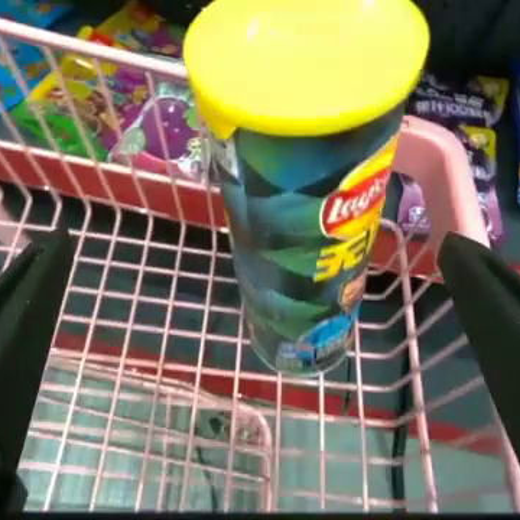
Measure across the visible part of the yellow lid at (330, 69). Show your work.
True size ≈ 6.3 cm
Endpoints: (188, 69), (419, 69)
Size in pixels = 419 - 188 = 231 px
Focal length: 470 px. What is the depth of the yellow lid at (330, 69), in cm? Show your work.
Depth = focal length * true size / size in pixels = 470 * 6.3 / 231 = 12.8 cm
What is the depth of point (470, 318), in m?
0.109
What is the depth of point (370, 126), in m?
0.127
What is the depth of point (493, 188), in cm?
48.9
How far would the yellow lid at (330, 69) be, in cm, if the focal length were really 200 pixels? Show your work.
Depth = focal length * true size / size in pixels = 200 * 6.3 / 231 = 5.5 cm
